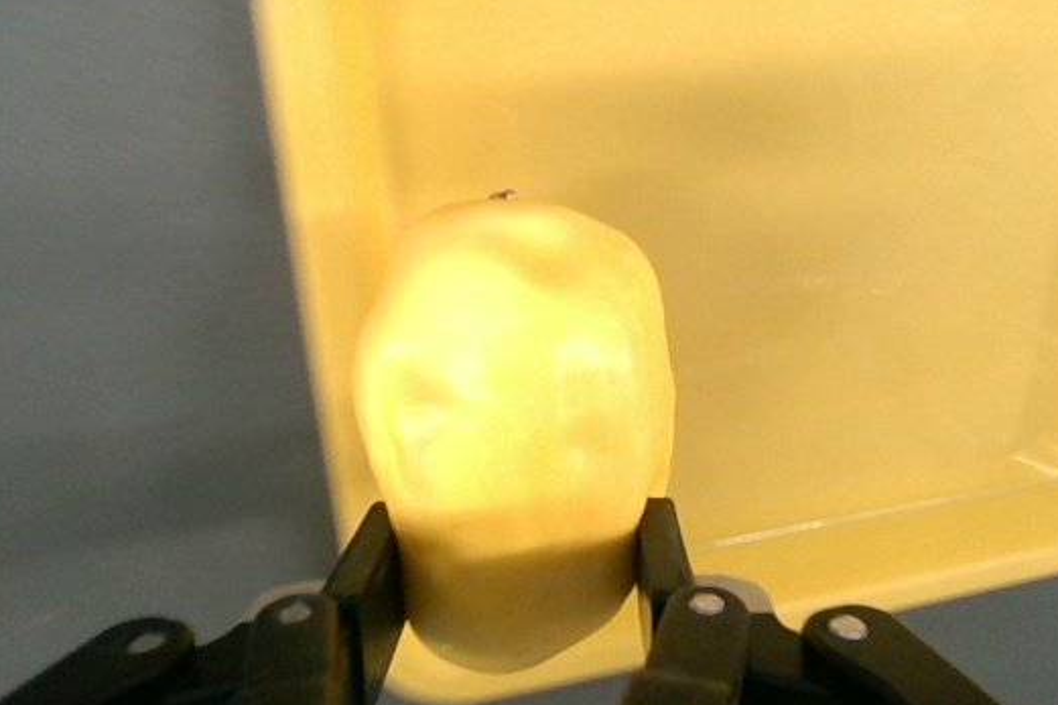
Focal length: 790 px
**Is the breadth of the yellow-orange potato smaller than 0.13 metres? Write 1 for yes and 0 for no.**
1

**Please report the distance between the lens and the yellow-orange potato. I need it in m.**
About 0.125 metres.

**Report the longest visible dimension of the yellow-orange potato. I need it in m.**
About 0.083 metres.

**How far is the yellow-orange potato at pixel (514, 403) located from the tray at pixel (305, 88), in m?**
About 0.115 metres.

